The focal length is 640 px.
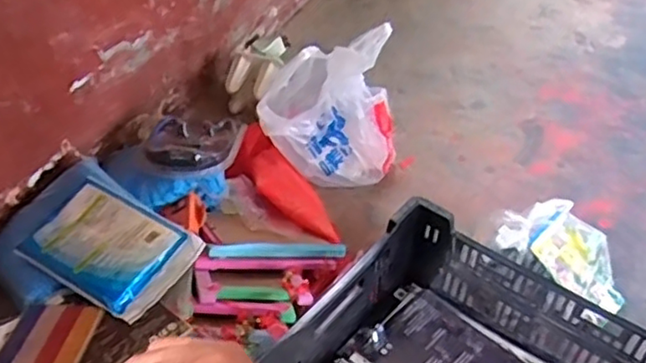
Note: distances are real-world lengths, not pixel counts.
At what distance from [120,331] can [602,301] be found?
697mm

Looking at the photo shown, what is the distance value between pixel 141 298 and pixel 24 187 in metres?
0.311

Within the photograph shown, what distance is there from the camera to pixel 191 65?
1.376 m

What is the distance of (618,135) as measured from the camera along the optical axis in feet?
4.745

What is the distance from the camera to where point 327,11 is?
1889mm

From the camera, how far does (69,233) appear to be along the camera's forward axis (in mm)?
894

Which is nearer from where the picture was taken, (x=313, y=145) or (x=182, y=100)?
(x=313, y=145)

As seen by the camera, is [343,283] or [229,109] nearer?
[343,283]

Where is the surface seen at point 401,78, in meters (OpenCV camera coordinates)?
(0.198, -0.261, 1.624)

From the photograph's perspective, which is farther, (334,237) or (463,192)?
(463,192)

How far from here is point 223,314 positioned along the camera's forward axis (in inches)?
33.41

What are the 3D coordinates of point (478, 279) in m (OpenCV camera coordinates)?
(0.229, 0.145, 0.949)

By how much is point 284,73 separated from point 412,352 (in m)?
0.493

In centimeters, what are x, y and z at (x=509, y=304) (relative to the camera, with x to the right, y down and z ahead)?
(27.1, 18.0, 93.6)

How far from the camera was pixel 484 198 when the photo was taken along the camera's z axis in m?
1.252

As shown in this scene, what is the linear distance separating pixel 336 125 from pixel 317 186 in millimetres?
121

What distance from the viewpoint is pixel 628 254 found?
3.747 feet

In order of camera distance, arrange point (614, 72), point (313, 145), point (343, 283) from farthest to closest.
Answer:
point (614, 72)
point (313, 145)
point (343, 283)

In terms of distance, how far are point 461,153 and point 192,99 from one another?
0.592 m

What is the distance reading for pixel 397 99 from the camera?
5.066 ft

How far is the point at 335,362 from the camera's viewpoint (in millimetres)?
903

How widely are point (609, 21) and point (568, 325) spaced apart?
1380 mm

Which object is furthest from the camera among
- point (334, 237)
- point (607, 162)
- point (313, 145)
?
point (607, 162)
